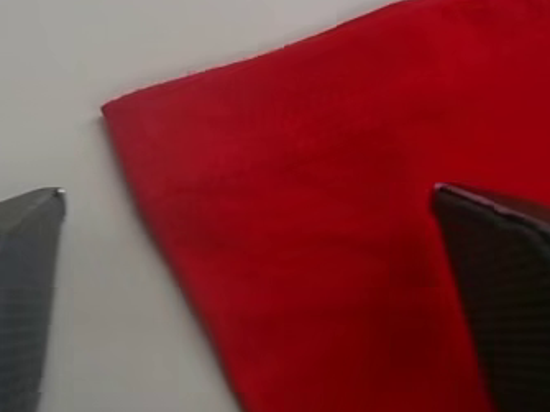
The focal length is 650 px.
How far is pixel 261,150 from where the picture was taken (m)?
It's 0.108 meters away.

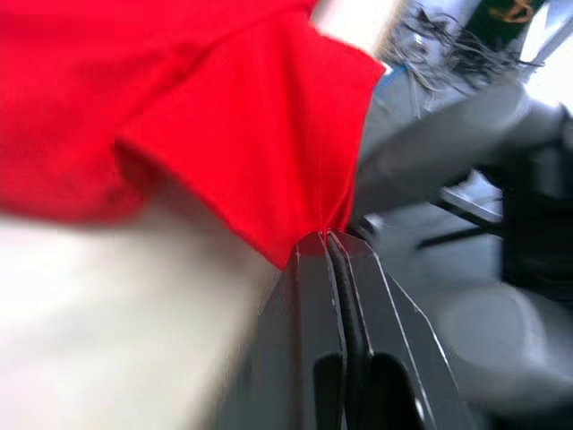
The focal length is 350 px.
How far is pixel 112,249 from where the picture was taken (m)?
It's 0.114 meters away.

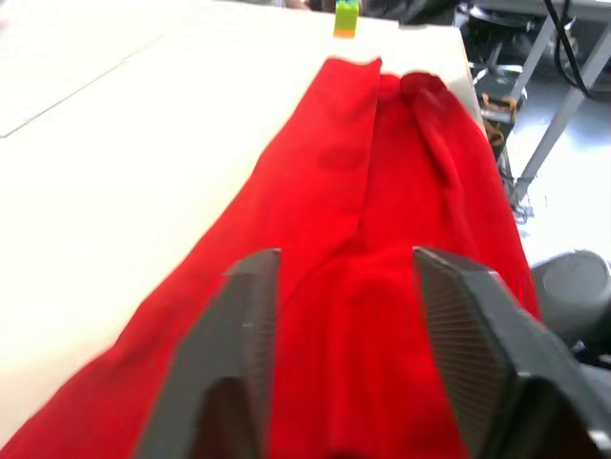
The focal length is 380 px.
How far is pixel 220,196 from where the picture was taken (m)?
It's 0.249 meters away.

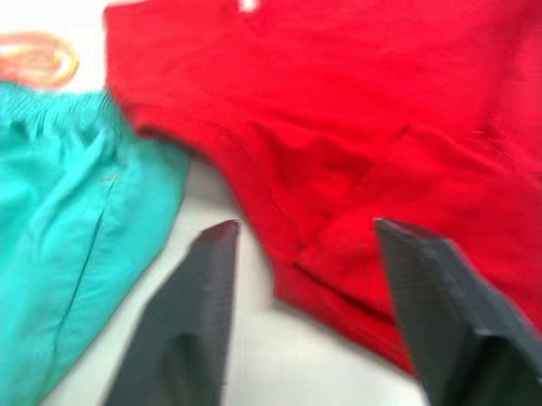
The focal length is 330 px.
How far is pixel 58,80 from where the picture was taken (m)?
It's 0.257 meters away.

